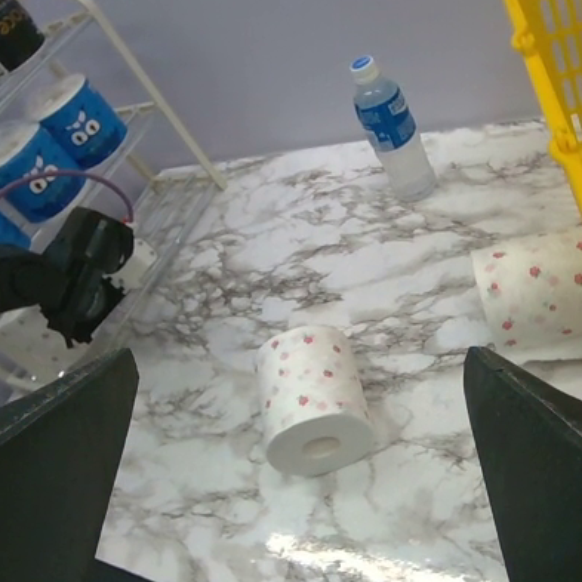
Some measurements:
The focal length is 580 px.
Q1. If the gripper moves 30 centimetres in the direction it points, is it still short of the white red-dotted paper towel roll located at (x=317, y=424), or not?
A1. No.

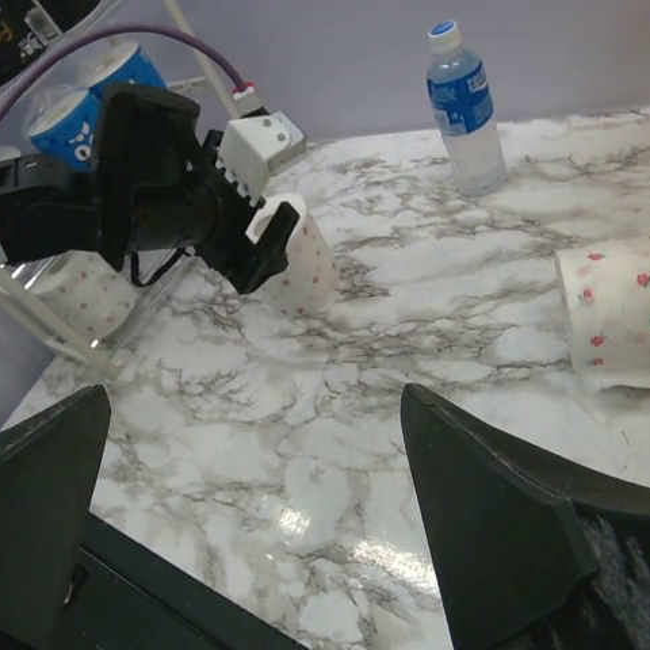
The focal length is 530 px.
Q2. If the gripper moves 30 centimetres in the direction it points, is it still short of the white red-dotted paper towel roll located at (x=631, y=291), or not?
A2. No.

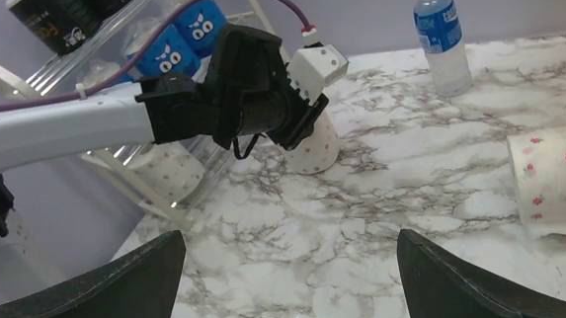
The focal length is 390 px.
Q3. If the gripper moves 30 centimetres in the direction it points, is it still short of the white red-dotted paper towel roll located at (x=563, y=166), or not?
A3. No.

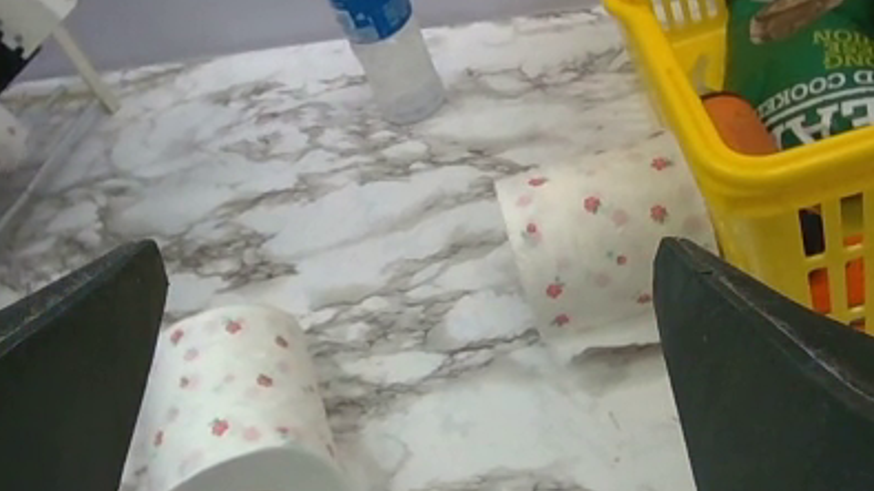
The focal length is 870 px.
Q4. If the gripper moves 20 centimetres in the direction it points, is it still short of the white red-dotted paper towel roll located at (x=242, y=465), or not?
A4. No.

